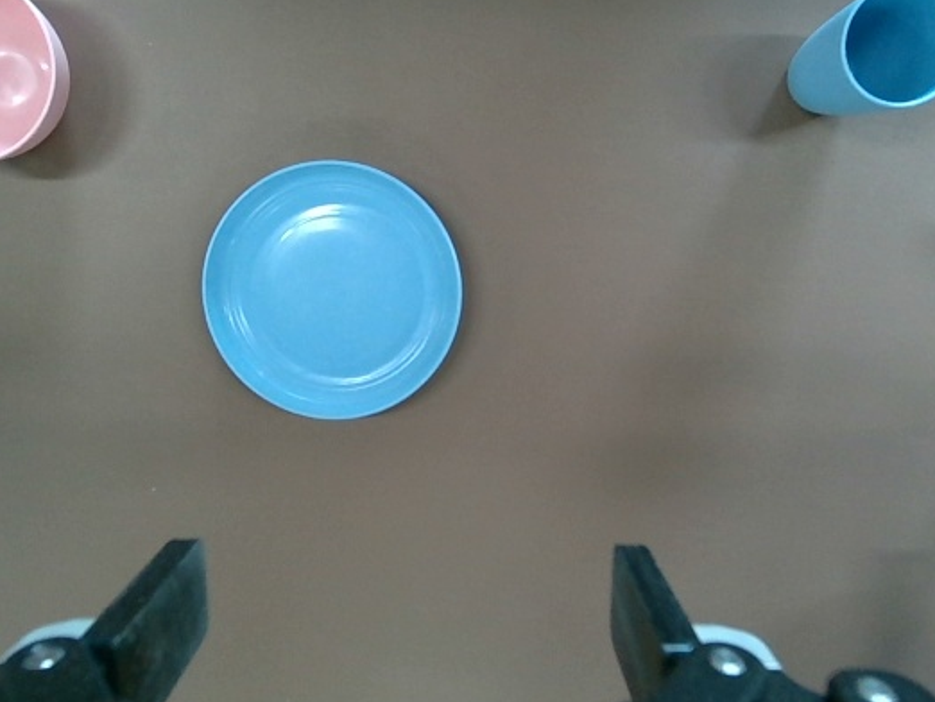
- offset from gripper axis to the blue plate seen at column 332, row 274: left: 8.7 centimeters and up: 4.2 centimeters
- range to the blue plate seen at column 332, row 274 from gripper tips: 40.4 centimeters
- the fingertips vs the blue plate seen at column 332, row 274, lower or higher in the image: lower
